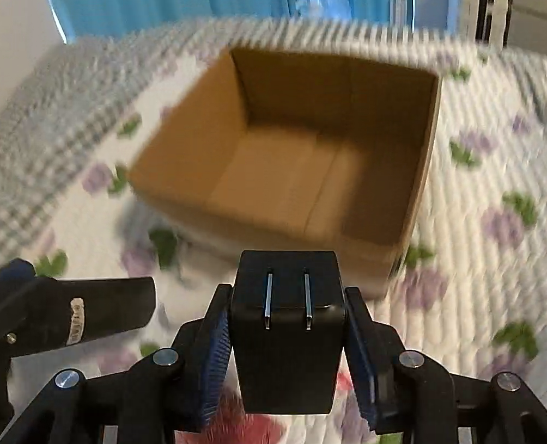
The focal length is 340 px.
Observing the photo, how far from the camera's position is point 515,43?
1.190 metres

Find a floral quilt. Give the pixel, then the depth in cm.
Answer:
[534,277], 20.5 cm

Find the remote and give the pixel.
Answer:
(93, 310)

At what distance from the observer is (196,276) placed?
30.0 centimetres

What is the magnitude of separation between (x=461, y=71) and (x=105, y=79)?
0.573m

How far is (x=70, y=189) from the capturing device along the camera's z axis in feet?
1.046

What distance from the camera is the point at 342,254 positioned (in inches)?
7.72

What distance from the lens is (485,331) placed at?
217 millimetres

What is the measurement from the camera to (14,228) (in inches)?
10.31

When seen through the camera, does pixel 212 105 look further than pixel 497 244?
Yes

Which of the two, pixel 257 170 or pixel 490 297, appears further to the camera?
pixel 257 170

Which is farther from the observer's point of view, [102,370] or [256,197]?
[256,197]

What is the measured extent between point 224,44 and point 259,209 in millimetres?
361

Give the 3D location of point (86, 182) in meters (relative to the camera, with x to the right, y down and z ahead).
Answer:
(-0.211, -0.042, 0.335)

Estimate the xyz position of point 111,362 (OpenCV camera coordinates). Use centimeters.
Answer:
(-14.5, 12.7, 25.7)

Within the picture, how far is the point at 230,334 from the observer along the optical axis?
10.3 cm

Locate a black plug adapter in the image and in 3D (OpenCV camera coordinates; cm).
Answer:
(287, 332), at (0.4, 3.4, 9.9)

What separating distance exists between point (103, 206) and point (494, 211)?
40.0cm

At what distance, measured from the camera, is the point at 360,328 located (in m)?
0.090

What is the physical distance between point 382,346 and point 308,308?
0.026 metres
